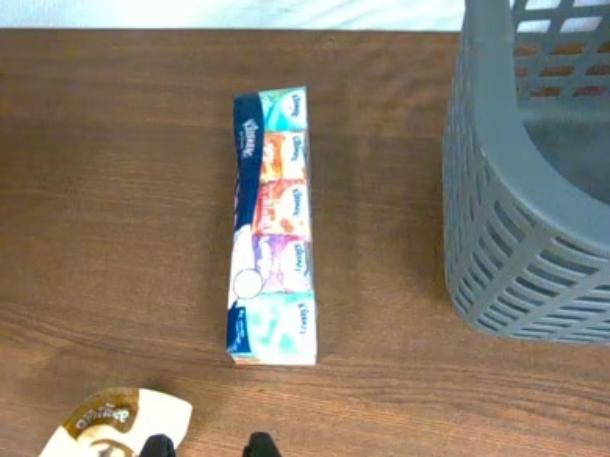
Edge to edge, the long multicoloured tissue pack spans 67 millimetres.
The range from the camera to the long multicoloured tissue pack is 429 millimetres.
